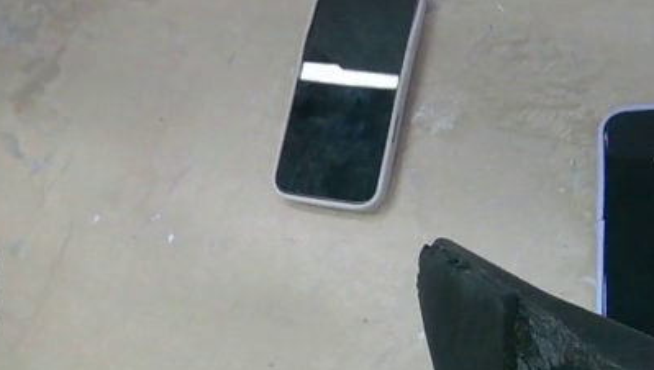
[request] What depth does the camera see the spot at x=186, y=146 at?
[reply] roughly 20.1 in
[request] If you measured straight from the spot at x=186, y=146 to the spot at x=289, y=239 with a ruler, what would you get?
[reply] roughly 4.4 in
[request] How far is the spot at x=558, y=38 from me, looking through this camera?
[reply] roughly 17.1 in
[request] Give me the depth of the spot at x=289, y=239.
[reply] roughly 18.1 in
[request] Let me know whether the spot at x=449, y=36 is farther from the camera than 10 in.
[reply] yes
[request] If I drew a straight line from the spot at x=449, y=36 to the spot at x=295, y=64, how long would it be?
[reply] roughly 4.1 in
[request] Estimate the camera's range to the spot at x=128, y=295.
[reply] roughly 19.4 in
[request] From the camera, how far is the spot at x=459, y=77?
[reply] roughly 17.7 in
